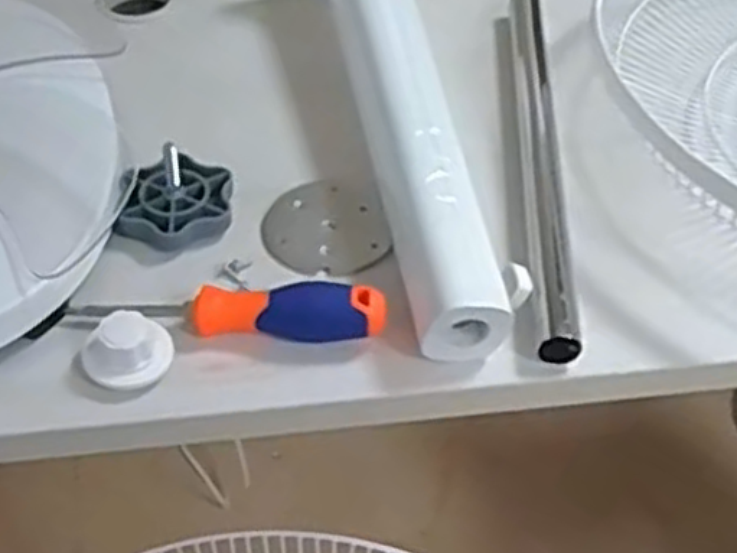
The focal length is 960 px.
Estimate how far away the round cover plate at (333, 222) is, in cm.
61.8
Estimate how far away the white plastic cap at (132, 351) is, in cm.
54.2
